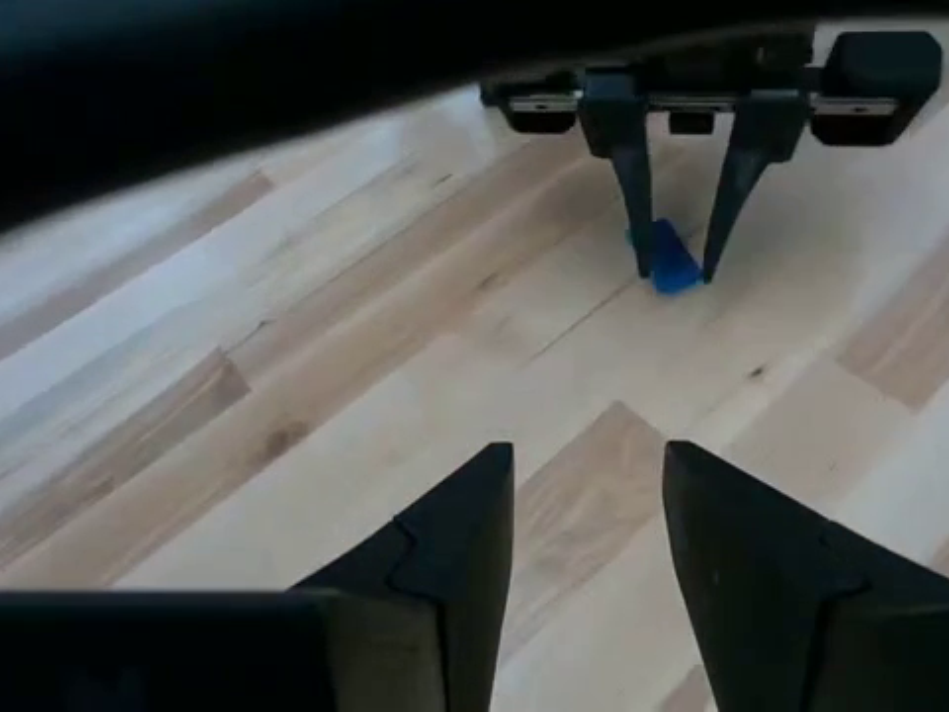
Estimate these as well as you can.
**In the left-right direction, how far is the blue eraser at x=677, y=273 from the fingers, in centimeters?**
From here, 5.6 centimeters right.

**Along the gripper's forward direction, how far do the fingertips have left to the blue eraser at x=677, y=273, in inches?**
Approximately 7.9 inches.

